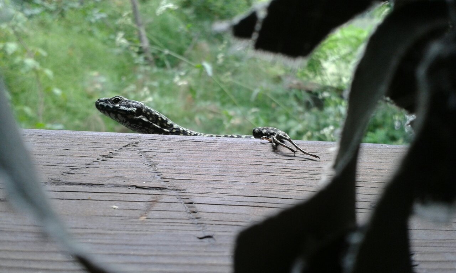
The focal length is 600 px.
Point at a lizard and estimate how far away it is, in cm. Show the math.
Pixel: (166, 126)
Edges: (97, 108), (319, 157)
Size in the image = √((319 - 97)² + (157 - 108)²) = 227 px
Actual size ≈ 7.2 cm
Depth = focal length × actual size / size in the image = 600 × 7.2 / 227 = 19.0 cm
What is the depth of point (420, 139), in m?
0.066
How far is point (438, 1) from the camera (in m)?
0.067
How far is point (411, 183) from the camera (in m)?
0.066
